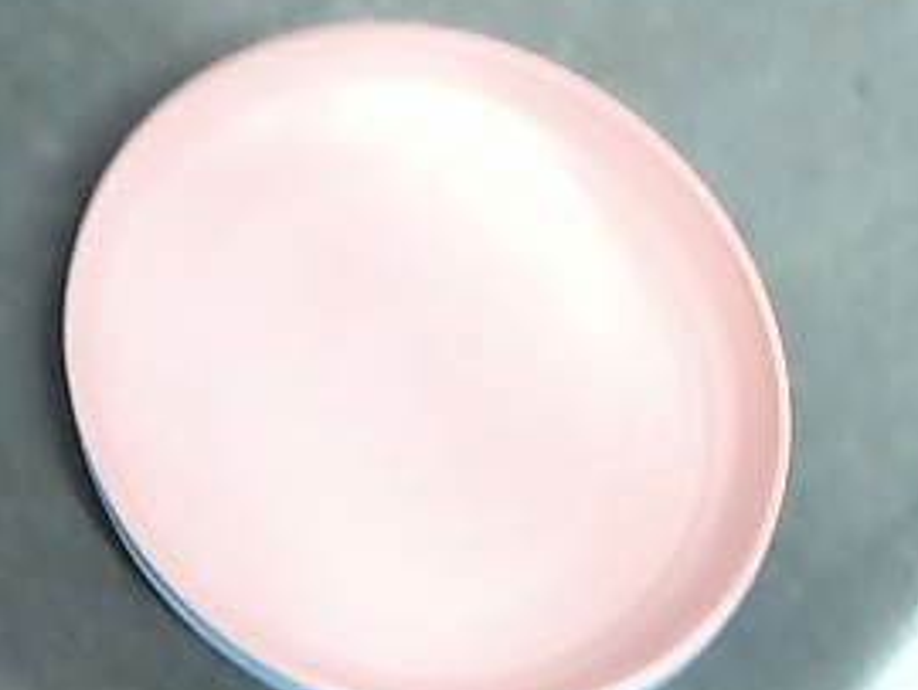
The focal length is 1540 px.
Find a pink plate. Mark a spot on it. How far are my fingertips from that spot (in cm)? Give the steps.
Where the fingertips would meet: at (466, 487), depth ~ 12.3 cm
Pink plate: at (423, 355), depth ~ 44.0 cm
Ahead = object depth - fingertip depth = 44.0 - 12.3 = 31.7 cm
Right of the fingertips ~ -1.0 cm
Down from the fingertips ~ 3.9 cm
Total distance = sqrt(ahead**2 + right**2 + down**2) = sqrt(31.7**2 + (-1.0)**2 + 3.9**2) = 32.0 cm
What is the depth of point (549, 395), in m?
0.443
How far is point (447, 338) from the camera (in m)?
0.445
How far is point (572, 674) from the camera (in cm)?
38.6
